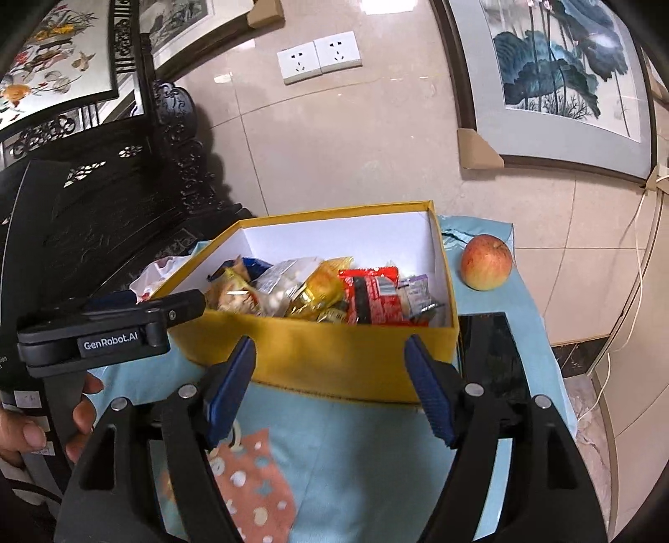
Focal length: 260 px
Of the point at <460, 392> and the apple near <486, 262>, which has the smaller depth?
the point at <460, 392>
Of the point at <182, 167> and the point at <207, 333>, which has the smaller depth?
the point at <207, 333>
Of the point at <379, 317> and the point at <546, 282>, which has the smaller depth?
the point at <379, 317>
Of the point at <263, 276> and the point at <261, 165>, which has the smaller depth?
the point at <263, 276>
